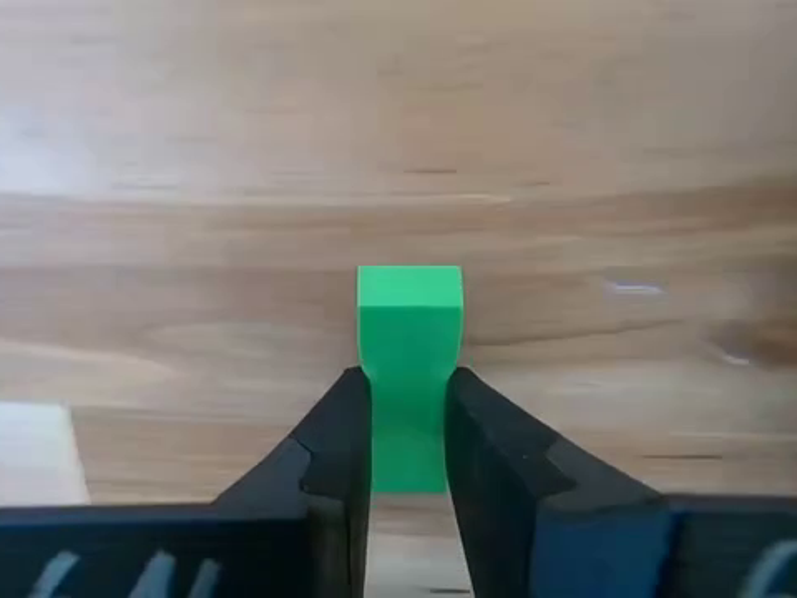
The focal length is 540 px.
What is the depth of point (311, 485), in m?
0.062
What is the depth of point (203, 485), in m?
0.138
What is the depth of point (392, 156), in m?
0.107
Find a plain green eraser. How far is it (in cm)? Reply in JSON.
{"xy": [409, 357], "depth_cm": 10.0}
